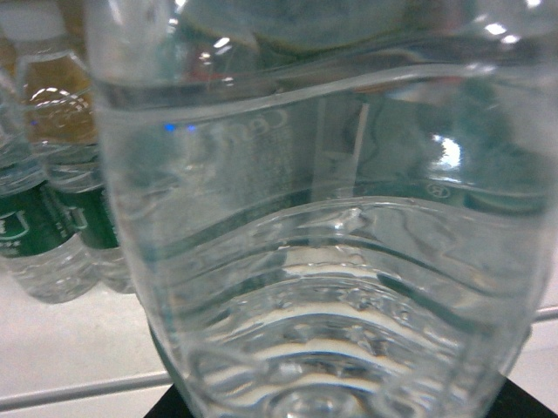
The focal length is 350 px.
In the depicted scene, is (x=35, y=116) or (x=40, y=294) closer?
(x=35, y=116)

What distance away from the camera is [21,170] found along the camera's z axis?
0.235 m

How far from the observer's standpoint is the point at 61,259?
0.925 ft

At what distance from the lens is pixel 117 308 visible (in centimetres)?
30.7

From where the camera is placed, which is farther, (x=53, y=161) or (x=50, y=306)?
(x=50, y=306)

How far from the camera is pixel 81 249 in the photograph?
0.946 feet

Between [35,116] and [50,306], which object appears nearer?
[35,116]

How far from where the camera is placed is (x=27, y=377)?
0.260 metres

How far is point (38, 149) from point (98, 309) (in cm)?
14.7

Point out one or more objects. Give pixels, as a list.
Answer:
- clear ribbed water bottle (331,252)

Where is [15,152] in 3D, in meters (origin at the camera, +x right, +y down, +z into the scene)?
(-0.178, -0.043, 0.230)

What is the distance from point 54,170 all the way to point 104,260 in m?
0.088

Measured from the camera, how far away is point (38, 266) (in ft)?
0.919

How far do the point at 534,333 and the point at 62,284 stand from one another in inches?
15.38

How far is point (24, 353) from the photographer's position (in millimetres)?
275

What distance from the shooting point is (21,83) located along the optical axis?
210mm

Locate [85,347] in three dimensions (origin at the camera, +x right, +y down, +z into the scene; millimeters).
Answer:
(-159, 104, 277)

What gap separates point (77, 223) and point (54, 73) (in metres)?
0.108
